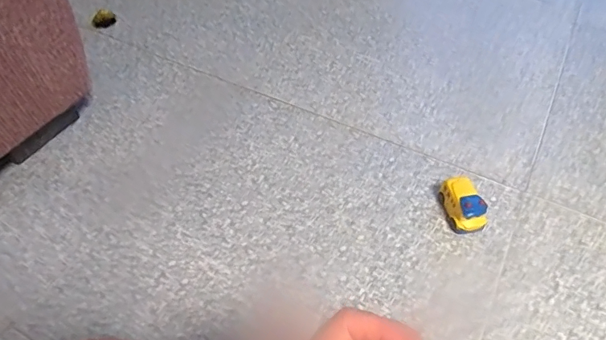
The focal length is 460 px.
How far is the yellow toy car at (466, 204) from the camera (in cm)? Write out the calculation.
Endpoints: (449, 177), (477, 230)
Physical span ≈ 10.1 cm
Span in pixels = √((477 - 449)² + (230 - 177)²) = 60 px
Distance from the camera = focal length × physical span / span in pixels = 460 × 10.1 / 60 = 77.4 cm
